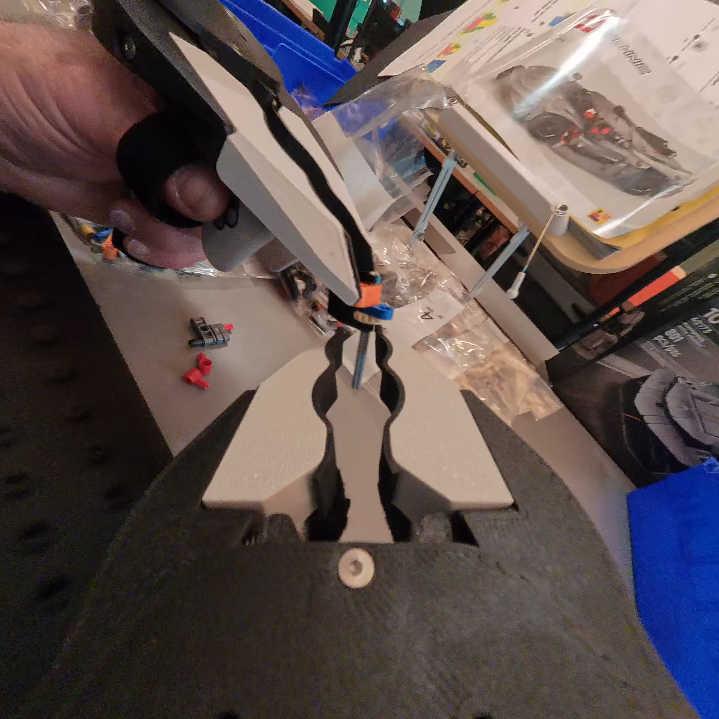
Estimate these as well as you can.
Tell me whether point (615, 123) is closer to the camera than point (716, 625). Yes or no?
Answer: No
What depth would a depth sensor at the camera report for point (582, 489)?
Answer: 14.3 inches
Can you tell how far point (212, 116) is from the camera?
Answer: 3.6 inches
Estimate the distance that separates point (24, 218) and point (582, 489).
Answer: 21.8 inches
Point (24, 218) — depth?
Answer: 6.9 inches
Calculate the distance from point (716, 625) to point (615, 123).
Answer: 18.2 inches
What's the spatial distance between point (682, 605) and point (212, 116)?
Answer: 18.4 inches
